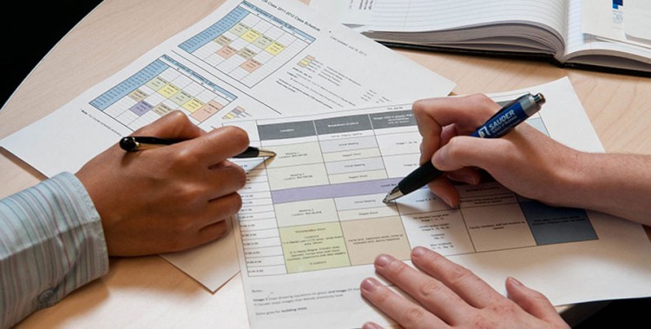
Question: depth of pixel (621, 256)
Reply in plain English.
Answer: About 69 cm from the camera.

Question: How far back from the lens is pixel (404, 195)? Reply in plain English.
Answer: I'd estimate 72 cm.

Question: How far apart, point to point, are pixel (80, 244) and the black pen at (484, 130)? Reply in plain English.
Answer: approx 27 cm

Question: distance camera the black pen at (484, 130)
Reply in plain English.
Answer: Looks like 71 cm.

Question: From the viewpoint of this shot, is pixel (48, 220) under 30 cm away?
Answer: no

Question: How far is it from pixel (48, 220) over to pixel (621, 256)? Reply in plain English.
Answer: Just about 37 cm.

